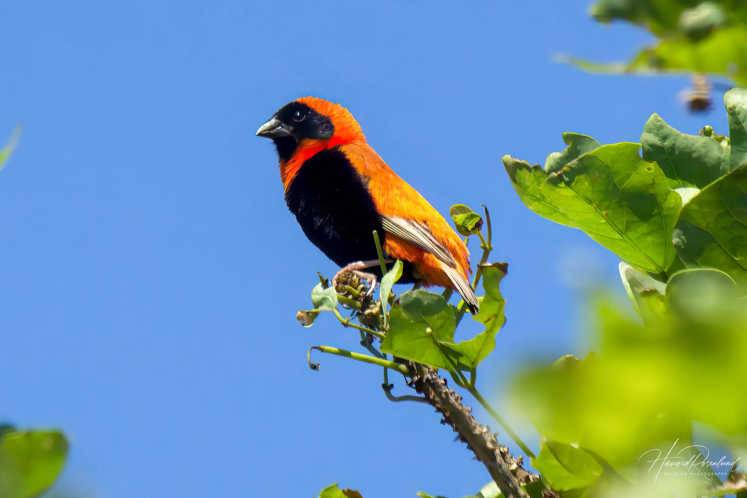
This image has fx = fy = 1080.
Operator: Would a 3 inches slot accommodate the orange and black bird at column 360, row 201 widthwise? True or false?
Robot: true
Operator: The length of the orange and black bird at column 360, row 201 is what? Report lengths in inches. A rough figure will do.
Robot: 4 inches
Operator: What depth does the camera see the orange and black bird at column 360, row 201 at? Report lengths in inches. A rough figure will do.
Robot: 16 inches
